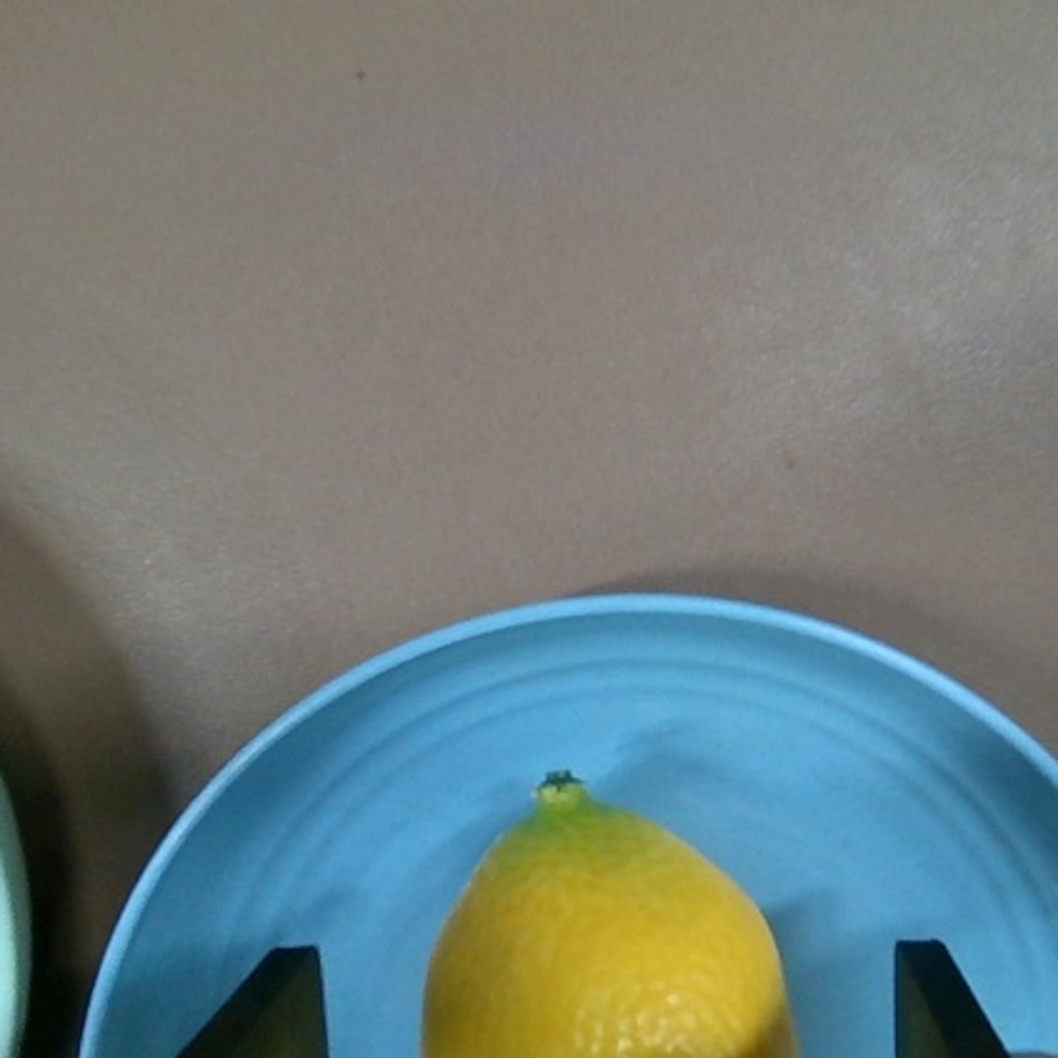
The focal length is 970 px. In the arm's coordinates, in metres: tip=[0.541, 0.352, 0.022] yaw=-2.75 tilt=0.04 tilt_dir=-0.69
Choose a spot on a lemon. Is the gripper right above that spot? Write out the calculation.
Lemon: pixel (606, 1024)
Where the gripper would land: (612, 956)
Error right in the picture ≈ 0.003 m
Error up in the picture ≈ 0.009 m (measured in the arm's xy plane; from this camera angle, the point appears below the landing spot)
Picture right, in the arm's axes = (cos(yaw), sin(yaw)) = (cos(-2.75), sin(-2.75)) = (-0.924, -0.382)
Picture up, in the arm's axes = (-sin(yaw), cos(yaw)) = (0.382, -0.924)
Move = error right × picture right + error up × picture up = 0.003 × (-0.924, -0.382) + 0.009 × (0.382, -0.924) = (0.001, -0.009) m
Target = tip + move = (0.541, 0.352) + (0.001, -0.009) = (0.542, 0.343) m
Length of the move = √(0.001² + (-0.009)²) = 0.009 m
Lined up (within 0.02 m)? 0.009 < 0.02, so yes
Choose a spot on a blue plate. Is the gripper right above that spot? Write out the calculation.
Blue plate: pixel (874, 801)
Where the gripper would land: (612, 956)
Error right in the picture ≈ 0.046 m
Error up in the picture ≈ 0.023 m
Picture right, in the arm's axes = (cos(yaw), sin(yaw)) = (cos(-2.75), sin(-2.75)) = (-0.924, -0.382)
Picture up, in the arm's axes = (-sin(yaw), cos(yaw)) = (0.382, -0.924)
Move = error right × picture right + error up × picture up = 0.046 × (-0.924, -0.382) + 0.023 × (0.382, -0.924) = (-0.034, -0.039) m
Target = tip + move = (0.541, 0.352) + (-0.034, -0.039) = (0.507, 0.313) m
Length of the move = √((-0.034)² + (-0.039)²) = 0.052 m
Lined up (within 0.02 m)? 0.052 ≥ 0.02, so no
